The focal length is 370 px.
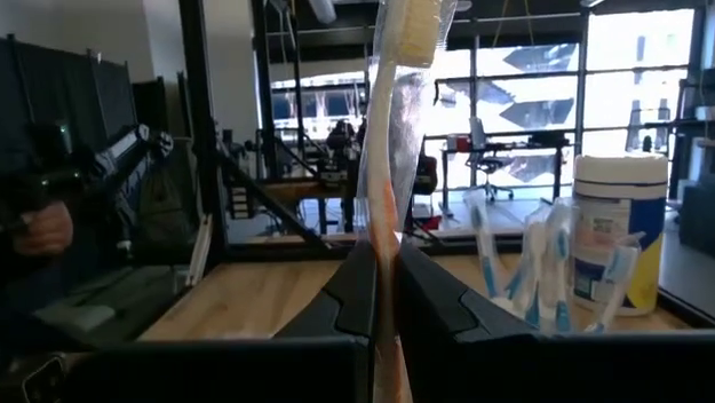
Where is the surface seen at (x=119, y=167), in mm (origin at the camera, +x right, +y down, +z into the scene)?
(-515, -73, 796)

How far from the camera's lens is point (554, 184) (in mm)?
4413

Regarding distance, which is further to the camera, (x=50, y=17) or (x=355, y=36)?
(x=355, y=36)

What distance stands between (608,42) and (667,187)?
480.3 centimetres

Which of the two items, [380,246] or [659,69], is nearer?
[380,246]

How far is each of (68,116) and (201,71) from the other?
2687mm

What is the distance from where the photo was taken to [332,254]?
2.500ft

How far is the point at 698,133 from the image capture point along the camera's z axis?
3.36 meters

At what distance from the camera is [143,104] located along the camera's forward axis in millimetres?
3644

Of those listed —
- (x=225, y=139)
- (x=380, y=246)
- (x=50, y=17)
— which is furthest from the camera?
(x=50, y=17)

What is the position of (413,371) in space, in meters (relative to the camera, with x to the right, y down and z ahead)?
(0.012, 0.038, 0.083)

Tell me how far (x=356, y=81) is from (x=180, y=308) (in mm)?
3976

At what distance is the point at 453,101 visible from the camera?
4.54 m

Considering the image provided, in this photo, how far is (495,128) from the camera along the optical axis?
452.0 centimetres

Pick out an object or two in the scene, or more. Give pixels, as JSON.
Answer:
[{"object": "wrapped toothbrush", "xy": [389, 144]}]

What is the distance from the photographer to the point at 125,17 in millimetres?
3542

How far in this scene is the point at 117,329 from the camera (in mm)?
538

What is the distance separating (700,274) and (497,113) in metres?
2.66
